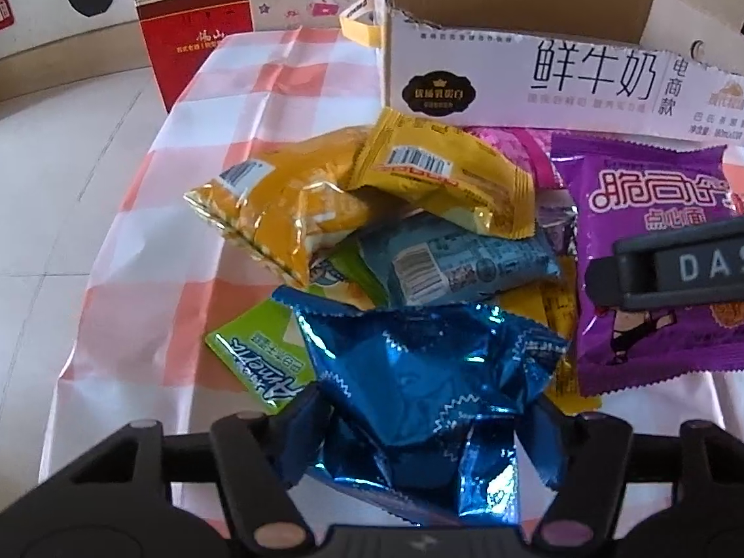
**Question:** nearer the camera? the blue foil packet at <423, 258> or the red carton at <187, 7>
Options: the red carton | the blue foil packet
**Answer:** the blue foil packet

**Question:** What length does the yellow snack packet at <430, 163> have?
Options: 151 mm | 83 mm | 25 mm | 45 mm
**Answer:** 83 mm

